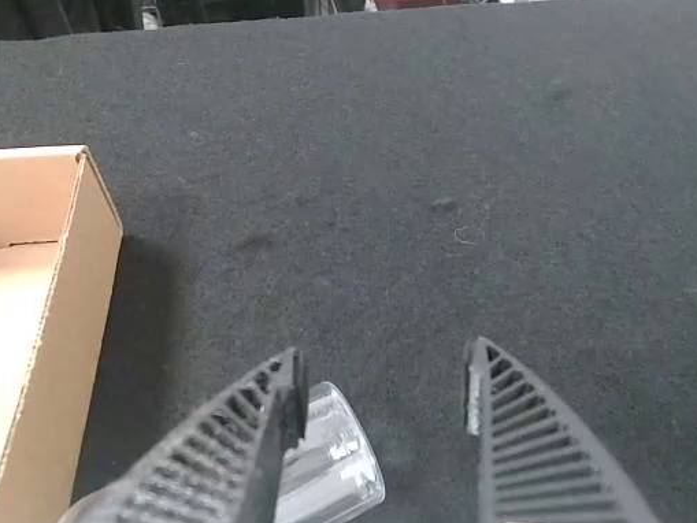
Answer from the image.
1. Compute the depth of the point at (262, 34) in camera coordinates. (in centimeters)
42.0 centimeters.
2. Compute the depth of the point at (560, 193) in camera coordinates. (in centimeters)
31.7 centimeters.
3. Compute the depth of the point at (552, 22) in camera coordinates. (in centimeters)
41.1 centimeters.
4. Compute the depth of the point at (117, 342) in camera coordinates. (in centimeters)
27.8 centimeters.
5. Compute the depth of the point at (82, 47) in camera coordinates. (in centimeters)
42.5 centimeters.
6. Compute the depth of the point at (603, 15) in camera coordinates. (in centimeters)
41.5 centimeters.
